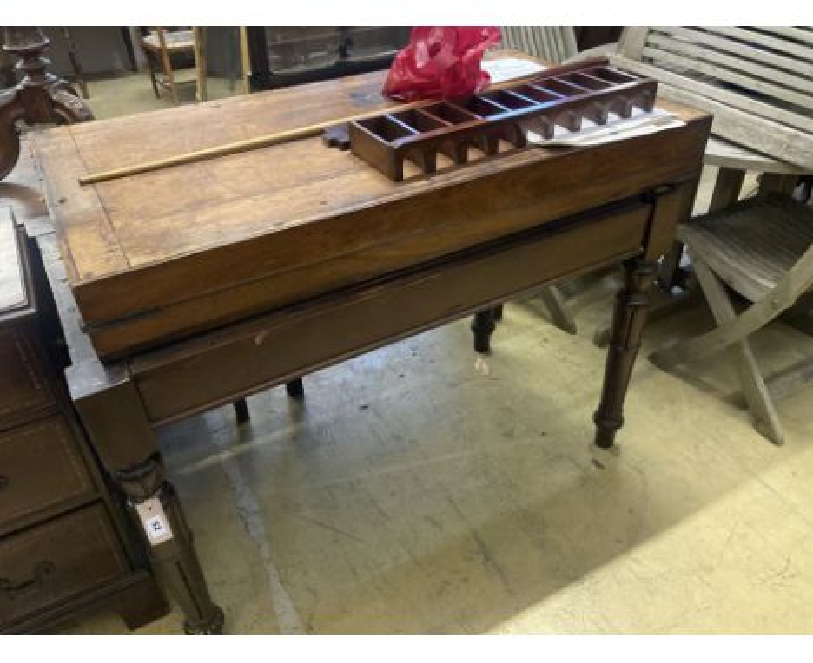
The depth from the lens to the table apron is 179 cm.
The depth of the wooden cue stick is 194 cm.
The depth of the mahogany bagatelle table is 165 cm.
